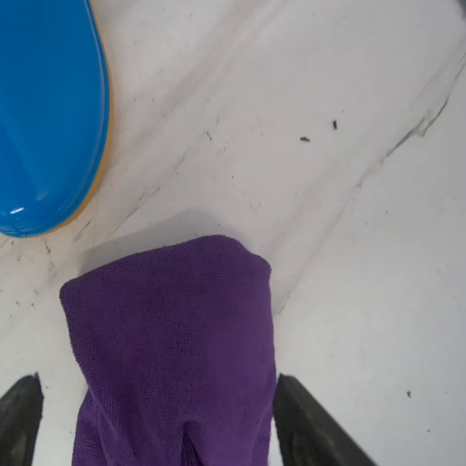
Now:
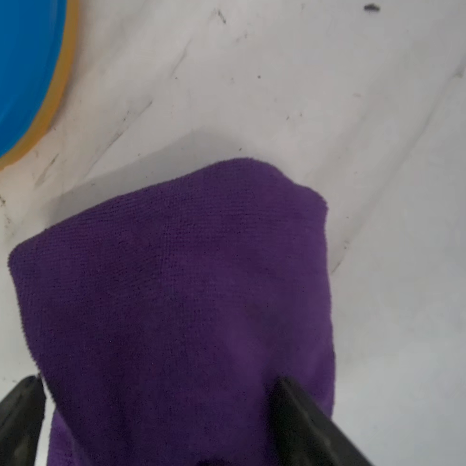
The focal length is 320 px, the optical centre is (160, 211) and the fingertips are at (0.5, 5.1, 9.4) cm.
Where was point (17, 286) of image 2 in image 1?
[67, 312]
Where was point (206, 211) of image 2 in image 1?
[195, 267]
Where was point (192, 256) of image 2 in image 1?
[185, 297]
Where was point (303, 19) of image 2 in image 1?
[262, 142]
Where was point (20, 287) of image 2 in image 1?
[69, 313]
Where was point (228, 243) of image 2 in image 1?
[208, 289]
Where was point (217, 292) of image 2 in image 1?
[201, 321]
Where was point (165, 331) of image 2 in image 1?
[167, 346]
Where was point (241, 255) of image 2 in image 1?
[218, 298]
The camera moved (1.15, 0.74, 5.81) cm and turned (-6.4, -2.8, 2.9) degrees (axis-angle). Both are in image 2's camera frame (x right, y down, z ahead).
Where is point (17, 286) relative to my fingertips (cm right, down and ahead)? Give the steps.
Match in image 1: (67, 312)
Lens distortion: small
With the camera's turn undone = (67, 312) rotated by (6.4, 2.8, -2.9) degrees = (90, 277)
Disparity in x = 90 - 17 = 73 px
Pixels from centre = 90 - 160 = -70 px
Depth = (focal length × move right - pixels from centre × move ahead) / disparity = (320 × 1.15 - (-70) × 5.81) / 73 = (368 - (-406.7)) / 73 = 774.7 / 73 = 10.6 cm
Right of the camera ≈ -4.7 cm
Down from the camera ≈ 2.3 cm
From the fingertips = (right, down, depth) - fingertips = (-4.7, 2.3, 10.6) - (0.5, 5.1, 9.4) = (-5.2, -2.8, 1.2) cm
Is that point where the fingertips would close? no
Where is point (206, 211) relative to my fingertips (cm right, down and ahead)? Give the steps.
Match in image 1: (195, 267)
Lens distortion: small, but non-square pixels can throw off triangulation
Depth ≈ 9.8 cm
Right of the camera = (x - centre x) × depth / focal length = (206 - 160) × 9.8 / 320 = 1.4 cm
Down from the camera = (y - centre y) × depth / focal length = (211 - 211) × 9.8 / 320 = 0.0 cm
From the fingertips = (right, down, depth) - fingertips = (1.4, 0.0, 9.8) - (0.5, 5.1, 9.4) = (0.9, -5.1, 0.4) cm
Is that point where the fingertips would close? no
